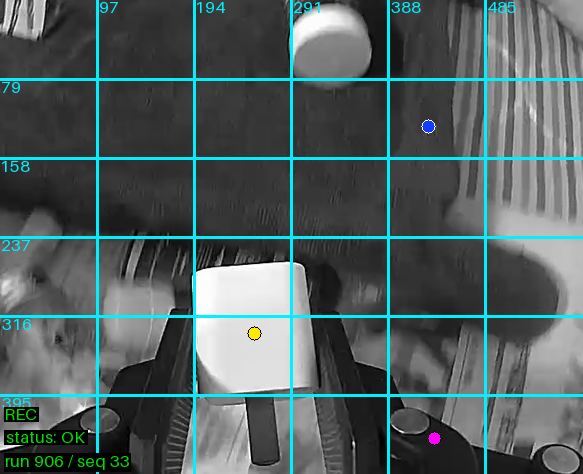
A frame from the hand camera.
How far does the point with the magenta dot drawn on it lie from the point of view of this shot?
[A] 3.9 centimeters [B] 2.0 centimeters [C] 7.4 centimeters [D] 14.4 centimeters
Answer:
[C]
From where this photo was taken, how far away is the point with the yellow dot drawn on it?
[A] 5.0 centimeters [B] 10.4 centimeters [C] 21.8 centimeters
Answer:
[B]
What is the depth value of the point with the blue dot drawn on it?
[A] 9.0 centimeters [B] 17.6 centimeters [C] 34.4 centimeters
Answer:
[B]
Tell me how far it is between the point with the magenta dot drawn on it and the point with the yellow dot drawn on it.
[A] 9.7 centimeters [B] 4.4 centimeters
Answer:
[B]
